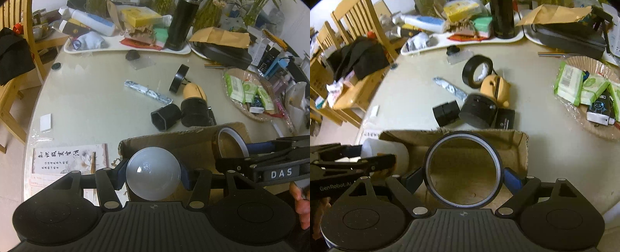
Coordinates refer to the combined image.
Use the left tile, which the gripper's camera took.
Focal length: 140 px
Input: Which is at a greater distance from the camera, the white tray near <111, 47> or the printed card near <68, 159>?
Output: white tray
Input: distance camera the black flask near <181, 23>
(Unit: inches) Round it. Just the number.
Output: 14
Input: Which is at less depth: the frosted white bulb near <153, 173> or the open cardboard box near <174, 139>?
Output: frosted white bulb
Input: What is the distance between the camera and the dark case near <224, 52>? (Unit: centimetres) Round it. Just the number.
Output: 39
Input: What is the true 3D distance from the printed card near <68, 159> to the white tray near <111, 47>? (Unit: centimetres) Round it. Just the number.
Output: 35
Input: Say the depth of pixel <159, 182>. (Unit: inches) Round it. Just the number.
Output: 5
